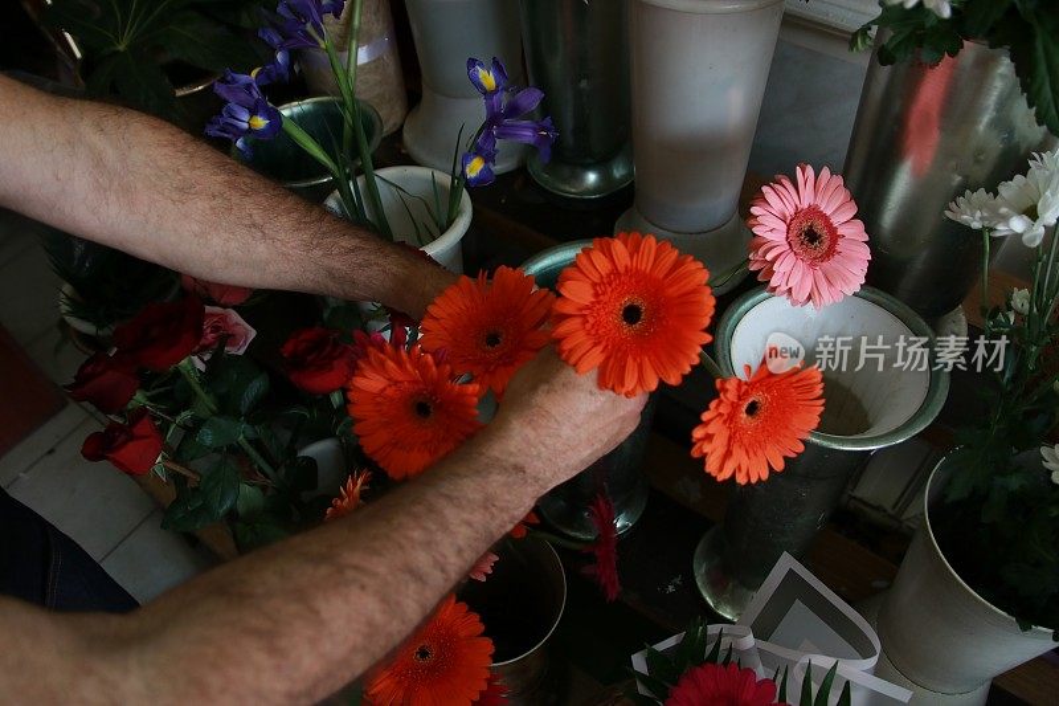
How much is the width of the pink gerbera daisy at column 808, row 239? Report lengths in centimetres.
9.8
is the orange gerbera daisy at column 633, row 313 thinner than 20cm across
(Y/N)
Y
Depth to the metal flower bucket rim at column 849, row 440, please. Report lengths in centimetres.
78.1
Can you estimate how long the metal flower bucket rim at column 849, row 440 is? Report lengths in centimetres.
17.9
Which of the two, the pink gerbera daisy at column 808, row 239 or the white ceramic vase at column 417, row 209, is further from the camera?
white ceramic vase
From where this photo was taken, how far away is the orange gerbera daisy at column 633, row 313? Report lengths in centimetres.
64.4
